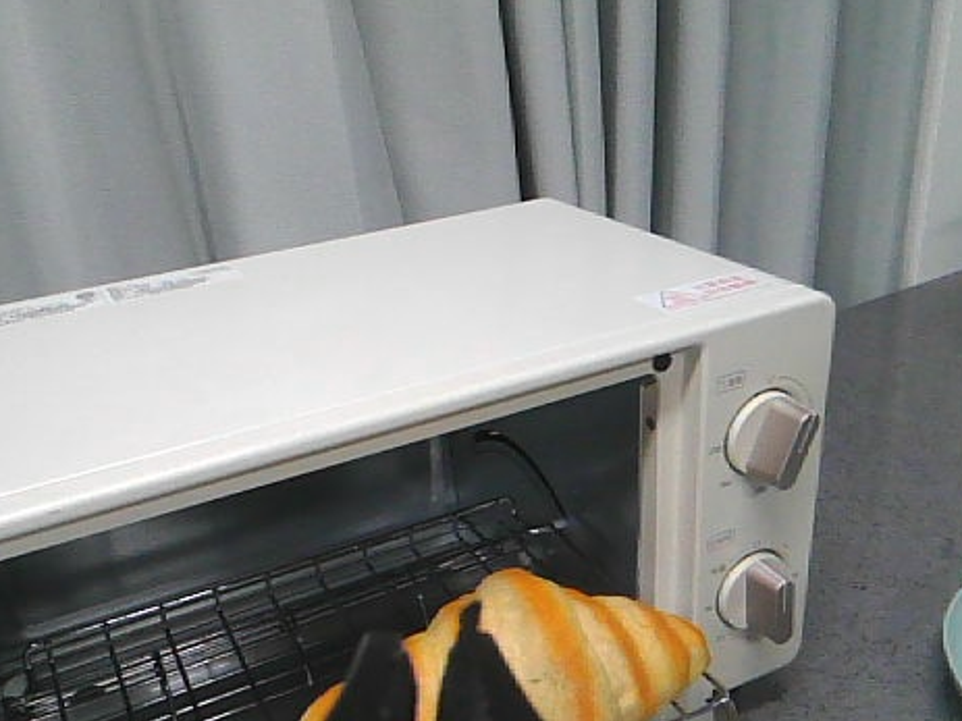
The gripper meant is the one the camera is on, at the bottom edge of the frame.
Input: Sideways distance, fingertips to the oven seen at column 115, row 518? No need to be exact. Tell me briefly.
Output: Approximately 0.09 metres left.
Input: Determine if the end effector, advanced 0.1 metres along its pointing direction, would still be short of the oven.
Output: yep
Input: From the tips of the fingers, how far forward along the approach axis is the bread? No need to be exact. Tell me briefly.
Output: Approximately 0.19 metres.
